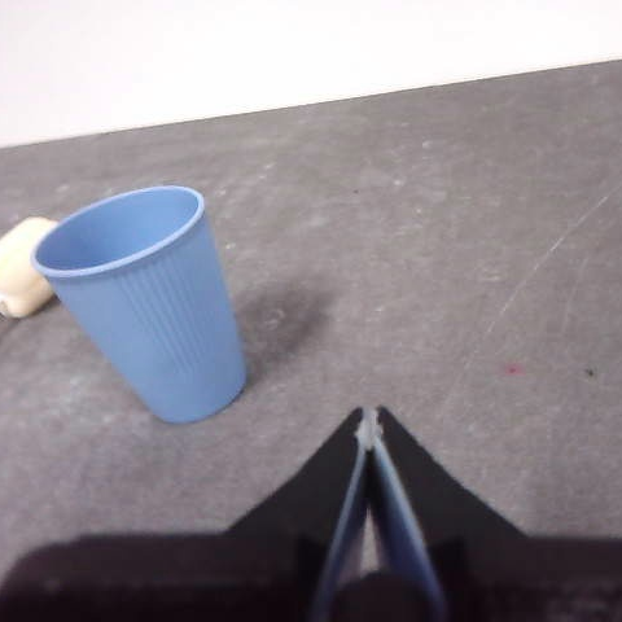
Query: How long would the cup be if I held it up to a ruler (mm)? Roughly is fine.
Result: 120 millimetres
